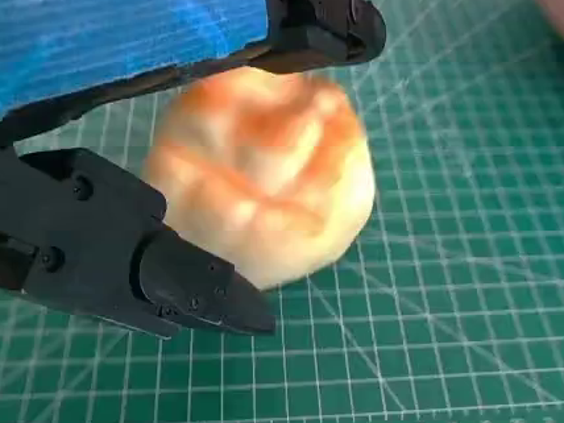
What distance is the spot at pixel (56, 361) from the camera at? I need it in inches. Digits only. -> 6.1
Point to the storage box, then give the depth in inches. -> Storage box not visible.
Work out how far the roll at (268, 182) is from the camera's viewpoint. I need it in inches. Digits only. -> 5.6
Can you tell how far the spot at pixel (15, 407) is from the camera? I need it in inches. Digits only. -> 5.8
